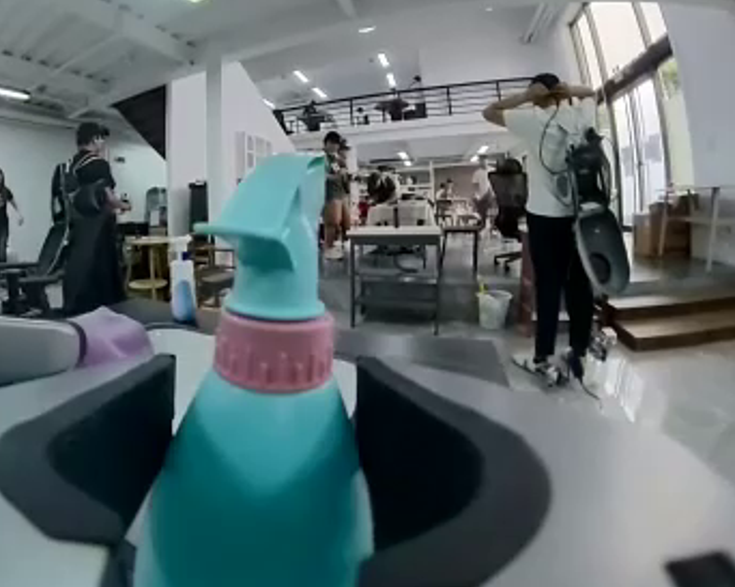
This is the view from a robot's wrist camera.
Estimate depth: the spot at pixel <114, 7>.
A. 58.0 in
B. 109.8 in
A
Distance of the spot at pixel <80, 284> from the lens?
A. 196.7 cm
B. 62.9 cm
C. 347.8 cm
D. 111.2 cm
D
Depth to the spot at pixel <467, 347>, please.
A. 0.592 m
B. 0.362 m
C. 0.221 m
A
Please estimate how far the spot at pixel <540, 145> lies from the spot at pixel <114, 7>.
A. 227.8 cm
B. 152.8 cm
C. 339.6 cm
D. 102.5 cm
C
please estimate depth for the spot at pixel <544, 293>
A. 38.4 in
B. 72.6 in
B
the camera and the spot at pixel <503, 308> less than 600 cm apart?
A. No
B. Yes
B
